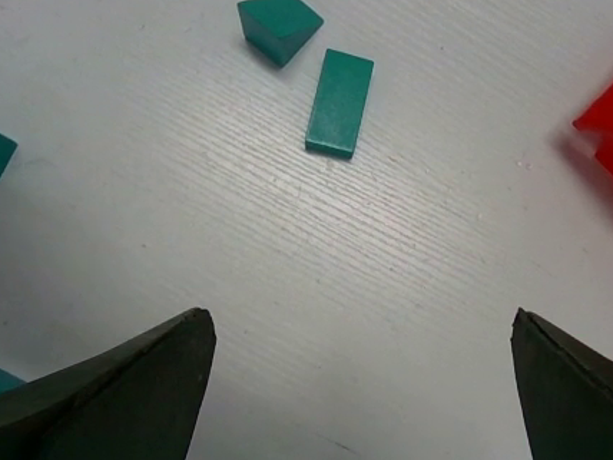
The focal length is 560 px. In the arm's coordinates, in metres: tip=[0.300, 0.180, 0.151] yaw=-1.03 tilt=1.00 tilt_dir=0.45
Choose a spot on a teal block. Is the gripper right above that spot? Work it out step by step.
Teal block: at (332, 132)
Where the gripper would land: (333, 322)
Offset right in the picture ~ -0.003 m
Offset up in the picture ~ 0.095 m
Picture right, in the arm's axes = (cos(yaw), sin(yaw)) = (cos(-1.03), sin(-1.03)) = (0.515, -0.857)
Picture up, in the arm's axes = (-sin(yaw), cos(yaw)) = (0.857, 0.515)
Move = offset right * picture right + offset up * picture up = -0.003 * (0.515, -0.857) + 0.095 * (0.857, 0.515) = (0.080, 0.051) m
New position = tip + move = (0.300, 0.180) + (0.080, 0.051) = (0.380, 0.231) m
Distance to move = sqrt(0.080**2 + 0.051**2) = 0.095 m
Lined up (within 0.02 m)? 0.095 >= 0.02, so no
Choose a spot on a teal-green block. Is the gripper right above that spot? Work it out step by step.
Teal-green block: at (278, 23)
Where the gripper would land: (333, 322)
Offset right in the picture ~ -0.030 m
Offset up in the picture ~ 0.140 m
Picture right, in the arm's axes = (cos(yaw), sin(yaw)) = (cos(-1.03), sin(-1.03)) = (0.515, -0.857)
Picture up, in the arm's axes = (-sin(yaw), cos(yaw)) = (0.857, 0.515)
Move = offset right * picture right + offset up * picture up = -0.030 * (0.515, -0.857) + 0.140 * (0.857, 0.515) = (0.105, 0.098) m
New position = tip + move = (0.300, 0.180) + (0.105, 0.098) = (0.405, 0.278) m
Distance to move = sqrt(0.105**2 + 0.098**2) = 0.144 m
Lined up (within 0.02 m)? 0.144 >= 0.02, so no
